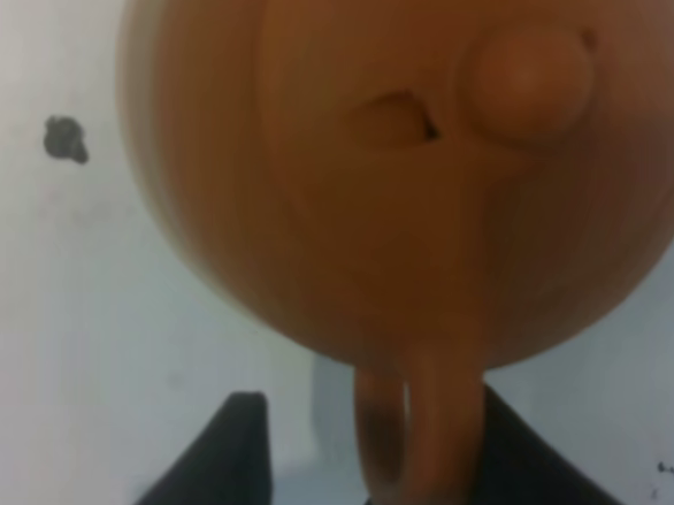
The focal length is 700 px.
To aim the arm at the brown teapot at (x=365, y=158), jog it 0.1 centimetres to the right and 5.1 centimetres up.
